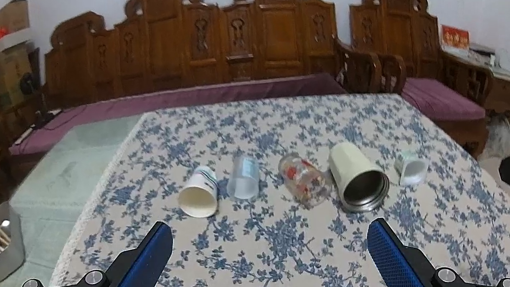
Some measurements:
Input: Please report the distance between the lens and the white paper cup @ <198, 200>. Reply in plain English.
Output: The distance from the camera to the white paper cup @ <198, 200> is 17.1 inches.
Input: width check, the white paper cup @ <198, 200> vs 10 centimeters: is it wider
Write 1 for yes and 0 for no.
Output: 0
